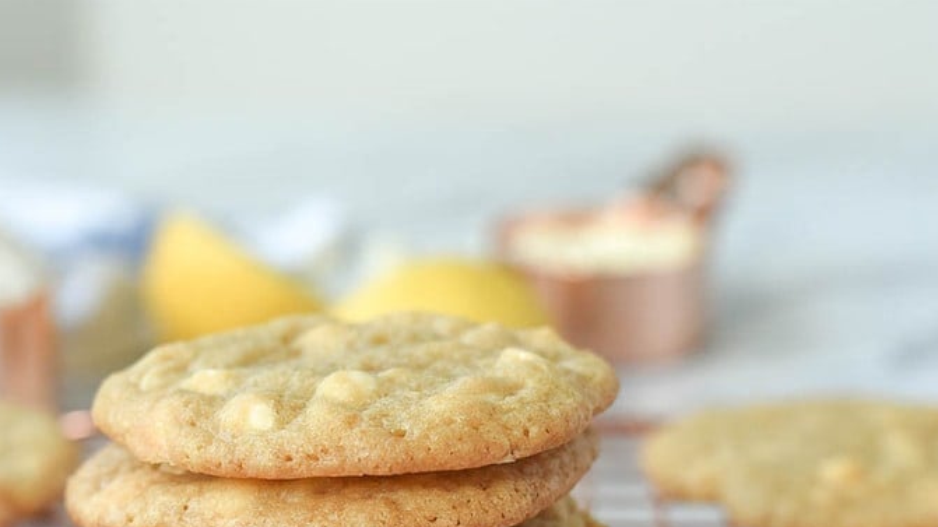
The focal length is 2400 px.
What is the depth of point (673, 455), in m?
0.514
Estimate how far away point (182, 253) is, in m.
0.590
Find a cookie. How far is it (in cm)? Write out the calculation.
Position in the image: (316, 505)
Edge pixels: (71, 513), (583, 474)
Size in pixels = √((583 − 71)² + (513 − 474)²) = 513 px
Physical size ≈ 8.5 cm
Depth = focal length × physical size / size in pixels = 2400 × 8.5 / 513 = 39.8 cm
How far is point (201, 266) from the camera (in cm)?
58.7
